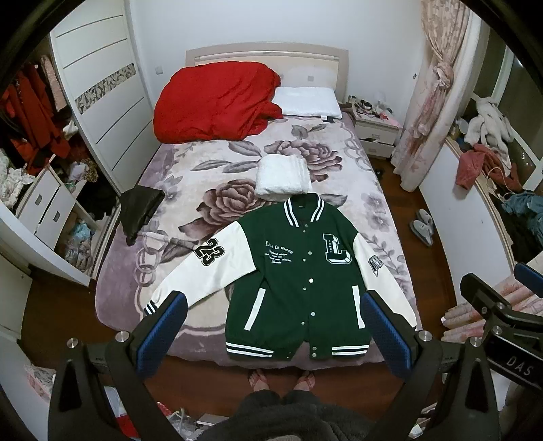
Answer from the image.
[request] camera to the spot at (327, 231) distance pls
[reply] The depth at the spot at (327, 231) is 878 millimetres.
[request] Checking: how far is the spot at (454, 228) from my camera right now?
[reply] The photo places the spot at (454, 228) at a depth of 1184 millimetres.
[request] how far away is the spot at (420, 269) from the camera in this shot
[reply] Relative to the camera, the spot at (420, 269) sits at a depth of 1314 millimetres.
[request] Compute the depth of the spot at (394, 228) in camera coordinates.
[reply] The estimated depth of the spot at (394, 228) from the camera is 908 millimetres.
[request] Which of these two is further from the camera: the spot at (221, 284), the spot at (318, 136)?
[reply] Checking the spot at (221, 284) against the spot at (318, 136), the farther from the camera turns out to be the spot at (318, 136).
